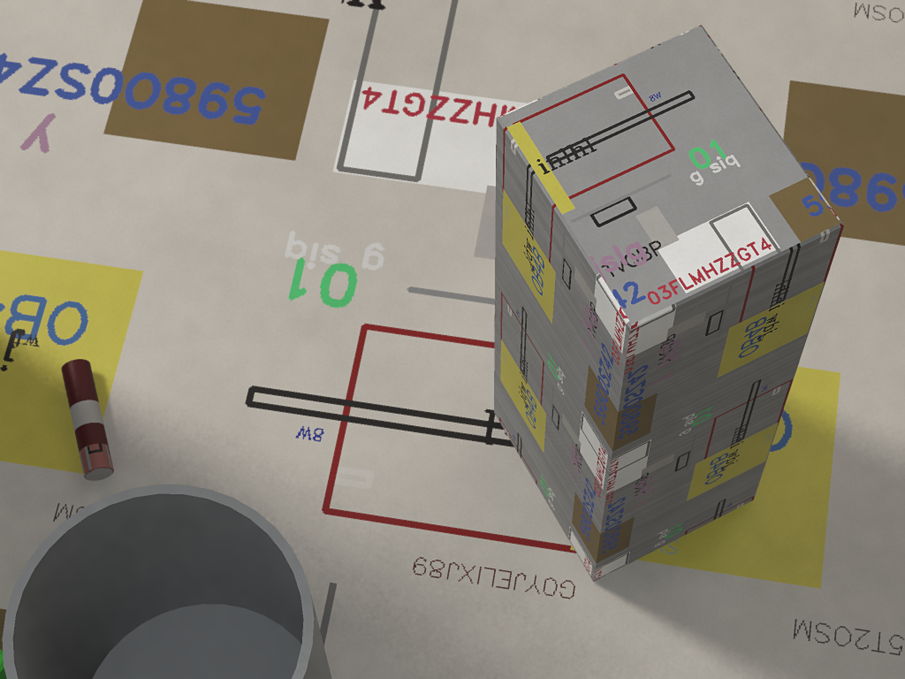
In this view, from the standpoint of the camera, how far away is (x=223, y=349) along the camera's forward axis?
70.9 cm

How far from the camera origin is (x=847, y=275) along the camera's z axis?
2.357ft

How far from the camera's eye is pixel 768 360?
1.854 ft

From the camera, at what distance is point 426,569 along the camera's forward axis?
2.199ft

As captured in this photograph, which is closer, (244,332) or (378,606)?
(378,606)

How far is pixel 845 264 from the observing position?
2.364 ft

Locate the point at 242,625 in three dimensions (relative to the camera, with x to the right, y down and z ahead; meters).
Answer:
(-0.071, 0.096, 0.658)

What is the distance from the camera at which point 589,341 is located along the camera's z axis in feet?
1.76

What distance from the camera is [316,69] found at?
2.502 feet

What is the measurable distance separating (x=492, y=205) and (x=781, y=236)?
0.790 feet

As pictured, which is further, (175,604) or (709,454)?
(175,604)

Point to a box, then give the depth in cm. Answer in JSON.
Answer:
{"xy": [650, 294], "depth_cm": 49.8}

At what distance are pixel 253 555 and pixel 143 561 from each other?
39mm

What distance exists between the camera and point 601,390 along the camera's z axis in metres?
0.55

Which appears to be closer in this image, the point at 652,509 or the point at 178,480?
the point at 652,509

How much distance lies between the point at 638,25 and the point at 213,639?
0.29 metres

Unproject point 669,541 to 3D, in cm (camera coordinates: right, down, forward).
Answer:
(7.5, 6.9, 67.1)
